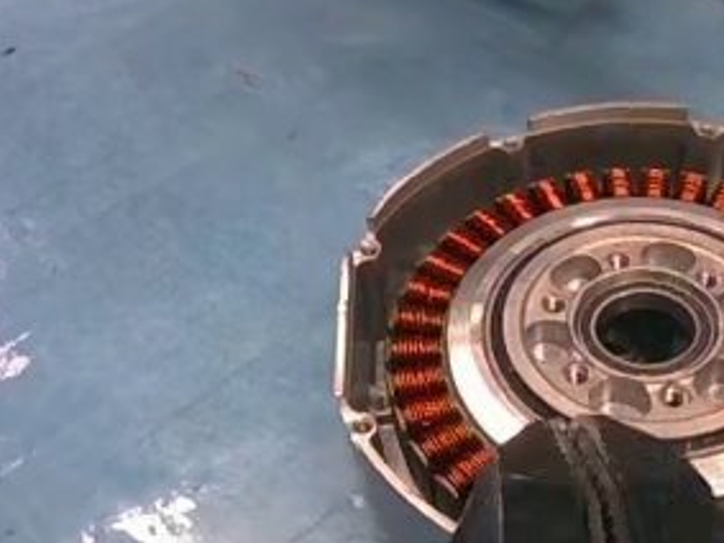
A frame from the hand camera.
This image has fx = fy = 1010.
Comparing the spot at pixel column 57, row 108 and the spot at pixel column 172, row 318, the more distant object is the spot at pixel column 57, row 108.
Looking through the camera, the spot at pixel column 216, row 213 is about 22.2 centimetres away.
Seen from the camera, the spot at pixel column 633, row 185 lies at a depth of 17.8 centimetres.
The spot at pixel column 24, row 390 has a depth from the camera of 19.3 centimetres.
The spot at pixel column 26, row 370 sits 19.7 centimetres from the camera.
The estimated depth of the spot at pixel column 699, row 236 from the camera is 16.2 centimetres.
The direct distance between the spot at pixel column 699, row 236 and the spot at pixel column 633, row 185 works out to 2.0 centimetres.
